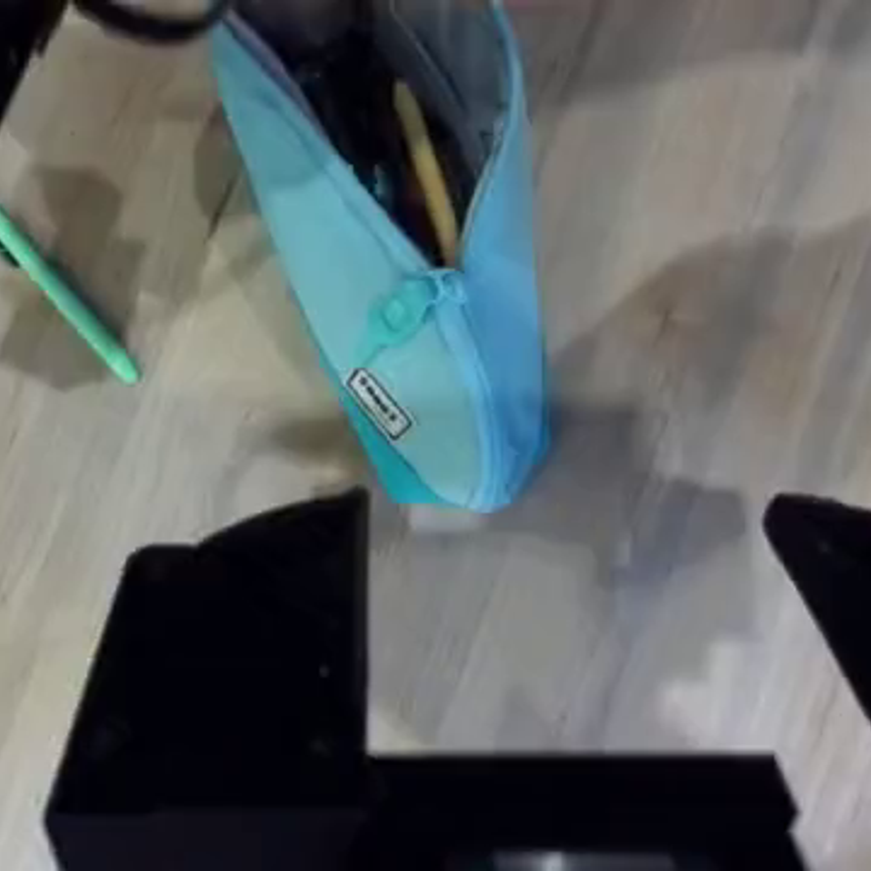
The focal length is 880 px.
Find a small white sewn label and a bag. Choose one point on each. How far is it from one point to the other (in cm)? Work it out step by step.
Small white sewn label: pixel (373, 400), depth ≈ 35.4 cm
Bag: pixel (429, 337), depth ≈ 31.7 cm
Offset across the image ≈ 2.9 cm
Depth offset = 35.4 − 31.7 = 3.7 cm
Total distance = √(offset across the image² + depth offset²) = √(2.9² + 3.7²) = 4.7 cm
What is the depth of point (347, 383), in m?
0.359
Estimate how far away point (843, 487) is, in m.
0.382
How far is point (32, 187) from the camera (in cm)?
42.7
